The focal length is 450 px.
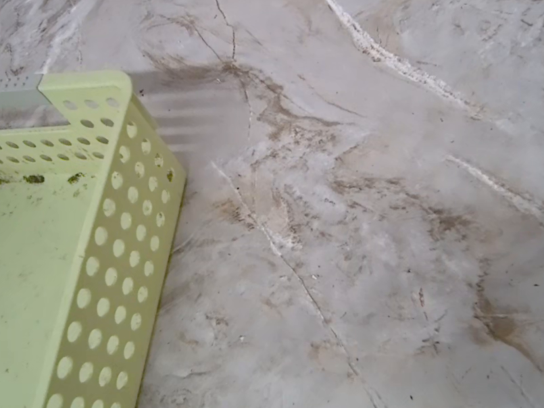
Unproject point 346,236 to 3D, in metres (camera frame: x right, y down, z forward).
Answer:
(0.045, 0.018, 0.268)

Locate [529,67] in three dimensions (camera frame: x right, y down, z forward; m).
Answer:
(0.164, -0.080, 0.277)

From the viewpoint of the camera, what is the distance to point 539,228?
23.4 centimetres

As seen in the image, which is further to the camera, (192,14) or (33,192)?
(192,14)

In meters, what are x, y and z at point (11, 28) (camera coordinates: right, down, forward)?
(-0.243, -0.154, 0.465)

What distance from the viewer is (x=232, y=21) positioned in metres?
0.377

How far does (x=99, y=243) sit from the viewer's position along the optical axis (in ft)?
0.765

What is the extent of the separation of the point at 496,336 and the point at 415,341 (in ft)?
0.133

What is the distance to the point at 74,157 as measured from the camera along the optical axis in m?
0.335

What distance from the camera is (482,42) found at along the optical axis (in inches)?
11.62

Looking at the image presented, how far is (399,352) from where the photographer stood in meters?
0.231

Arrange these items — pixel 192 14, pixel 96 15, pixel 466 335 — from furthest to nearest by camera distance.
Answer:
pixel 96 15 → pixel 192 14 → pixel 466 335

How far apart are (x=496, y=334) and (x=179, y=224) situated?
0.202 metres

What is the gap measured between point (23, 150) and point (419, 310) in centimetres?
28.3

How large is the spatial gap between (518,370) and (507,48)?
19.1 centimetres

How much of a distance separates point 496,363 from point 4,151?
0.343 meters

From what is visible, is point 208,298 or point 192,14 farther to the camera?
point 192,14

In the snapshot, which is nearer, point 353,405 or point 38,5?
point 353,405

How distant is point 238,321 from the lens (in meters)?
0.267

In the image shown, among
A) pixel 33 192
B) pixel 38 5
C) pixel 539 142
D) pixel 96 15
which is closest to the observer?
pixel 539 142

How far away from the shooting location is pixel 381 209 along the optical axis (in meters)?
0.268

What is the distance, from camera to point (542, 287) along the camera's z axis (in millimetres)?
222

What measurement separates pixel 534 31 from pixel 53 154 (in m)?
0.333
